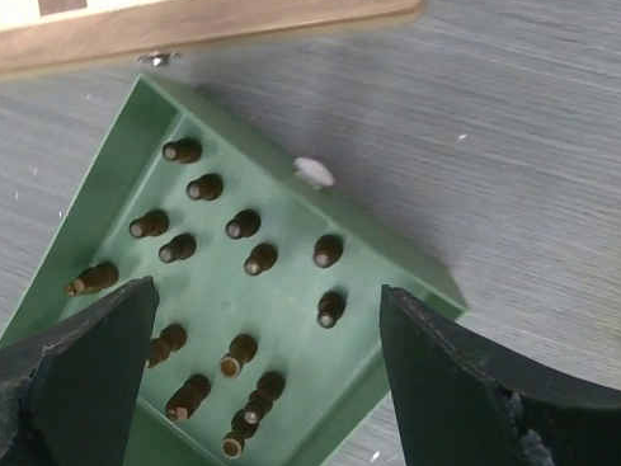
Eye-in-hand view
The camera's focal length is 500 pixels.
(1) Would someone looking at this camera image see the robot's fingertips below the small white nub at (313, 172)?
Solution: Yes.
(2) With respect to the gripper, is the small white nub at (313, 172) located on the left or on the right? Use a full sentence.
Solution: With respect to the fingers, the small white nub at (313, 172) is located on the right.
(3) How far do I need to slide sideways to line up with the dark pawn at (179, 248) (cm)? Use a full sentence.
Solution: Seen from the wrist camera, the dark pawn at (179, 248) is offset from the fingertips by 5.2 centimetres left.
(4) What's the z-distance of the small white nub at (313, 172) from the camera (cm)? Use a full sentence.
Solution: In camera coordinates, the small white nub at (313, 172) has a depth of 23.8 centimetres.
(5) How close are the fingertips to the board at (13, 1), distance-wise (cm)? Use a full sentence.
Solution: From the fingertips, the distance to the board at (13, 1) comes to 24.4 centimetres.
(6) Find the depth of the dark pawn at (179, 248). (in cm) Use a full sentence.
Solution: Along the camera's viewing axis, the dark pawn at (179, 248) is 28.9 centimetres out.
